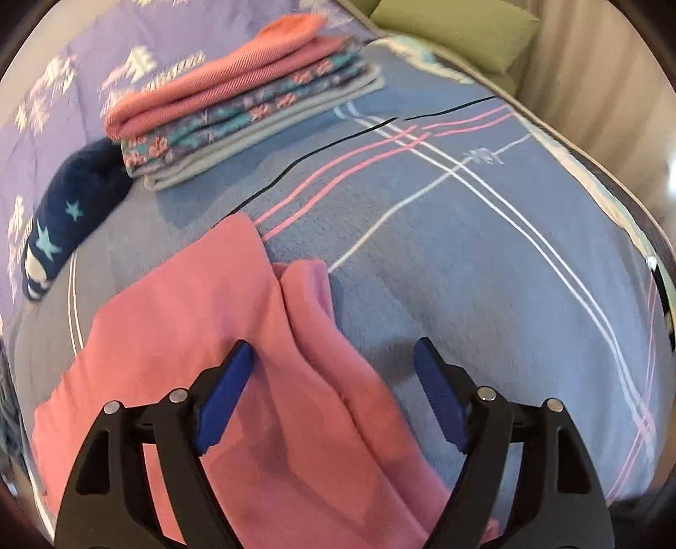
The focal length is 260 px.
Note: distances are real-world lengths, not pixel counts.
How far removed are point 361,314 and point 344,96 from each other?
18.3 centimetres

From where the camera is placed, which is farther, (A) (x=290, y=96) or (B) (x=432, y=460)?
(A) (x=290, y=96)

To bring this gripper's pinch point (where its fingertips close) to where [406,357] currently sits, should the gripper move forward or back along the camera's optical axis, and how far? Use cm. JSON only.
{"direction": "back", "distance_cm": 2.3}

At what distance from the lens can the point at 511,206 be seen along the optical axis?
0.146m

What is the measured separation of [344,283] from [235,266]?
0.054 metres

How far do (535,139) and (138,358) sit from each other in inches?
18.25

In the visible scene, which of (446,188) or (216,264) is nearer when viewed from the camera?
(216,264)

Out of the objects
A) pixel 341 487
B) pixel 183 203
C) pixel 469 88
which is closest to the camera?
pixel 341 487

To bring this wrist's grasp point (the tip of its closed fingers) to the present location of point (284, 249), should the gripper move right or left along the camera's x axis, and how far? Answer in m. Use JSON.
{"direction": "left", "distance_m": 0.026}

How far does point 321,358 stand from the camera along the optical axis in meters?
0.108

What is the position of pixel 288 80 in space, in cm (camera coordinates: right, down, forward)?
(-3.5, -14.6, 15.3)

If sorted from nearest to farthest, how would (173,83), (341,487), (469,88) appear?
(341,487)
(173,83)
(469,88)

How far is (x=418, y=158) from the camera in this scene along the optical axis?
6.41 inches

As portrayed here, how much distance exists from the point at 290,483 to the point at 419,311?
0.101m

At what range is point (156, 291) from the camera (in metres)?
0.125

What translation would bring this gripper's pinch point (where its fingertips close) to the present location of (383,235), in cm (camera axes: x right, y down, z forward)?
(2.5, -5.6, 0.3)

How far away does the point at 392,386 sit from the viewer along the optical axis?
10.2cm

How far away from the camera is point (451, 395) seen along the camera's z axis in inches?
2.84

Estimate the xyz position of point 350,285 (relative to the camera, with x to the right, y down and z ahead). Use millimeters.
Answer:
(7, 5, 124)

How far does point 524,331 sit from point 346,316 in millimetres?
94

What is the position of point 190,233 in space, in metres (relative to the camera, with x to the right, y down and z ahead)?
(-0.093, -0.027, 0.148)

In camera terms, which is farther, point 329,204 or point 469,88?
point 469,88

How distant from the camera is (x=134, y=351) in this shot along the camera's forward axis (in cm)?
11.2

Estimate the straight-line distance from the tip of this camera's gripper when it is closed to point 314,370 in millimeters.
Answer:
26

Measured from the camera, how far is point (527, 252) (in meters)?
0.128

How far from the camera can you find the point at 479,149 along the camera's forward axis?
18.3 cm

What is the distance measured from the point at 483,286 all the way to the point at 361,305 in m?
0.064
